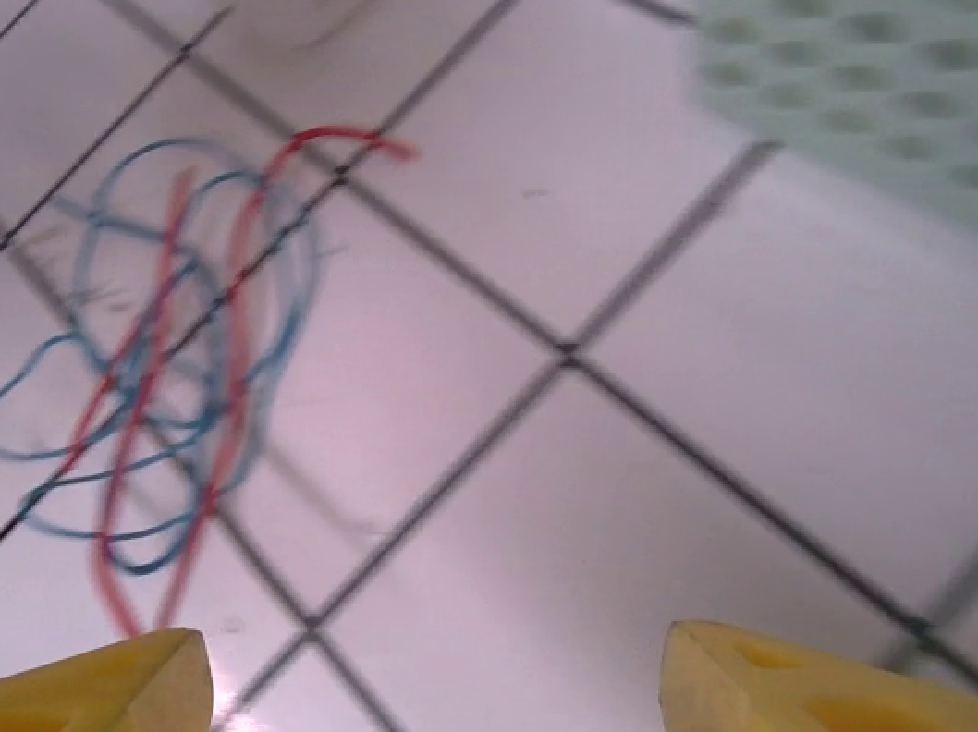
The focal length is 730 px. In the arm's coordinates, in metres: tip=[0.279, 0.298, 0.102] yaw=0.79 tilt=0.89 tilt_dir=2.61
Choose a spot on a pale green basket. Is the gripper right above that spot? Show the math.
Pale green basket: at (866, 56)
Going straight down, the gripper lands at: (545, 677)
Offset right in the image: about 0.082 m
Offset up in the image: about 0.113 m
Image right, in the arm's axes = (cos(yaw), sin(yaw)) = (cos(0.79), sin(0.79)) = (0.704, 0.710)
Image up, in the arm's axes = (-sin(yaw), cos(yaw)) = (-0.710, 0.704)
Move = offset right * image right + offset up * image up = 0.082 * (0.704, 0.710) + 0.113 * (-0.710, 0.704) = (-0.023, 0.138) m
Target = tip + move = (0.279, 0.298) + (-0.023, 0.138) = (0.256, 0.436) m
Length of the move = sqrt((-0.023)^2 + 0.138^2) = 0.140 m
Lined up (within 0.02 m)? 0.140 >= 0.02, so no
